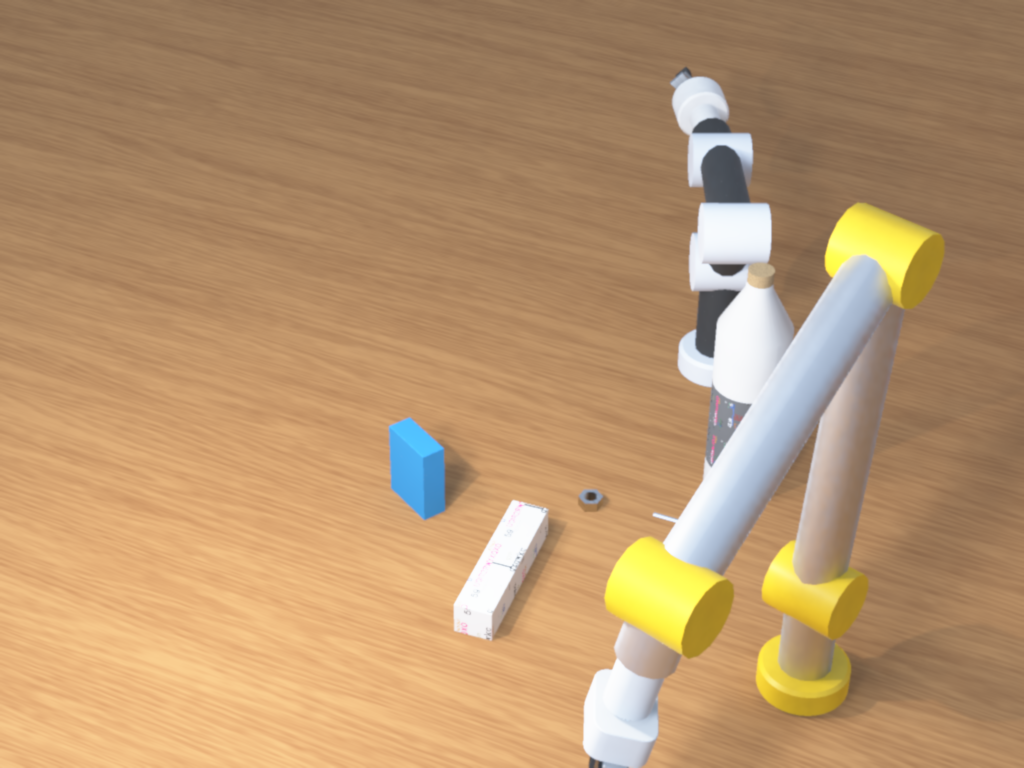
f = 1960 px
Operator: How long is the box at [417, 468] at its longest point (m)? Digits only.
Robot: 0.11
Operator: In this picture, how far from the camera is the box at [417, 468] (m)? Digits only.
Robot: 2.29
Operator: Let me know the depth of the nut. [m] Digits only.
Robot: 2.34
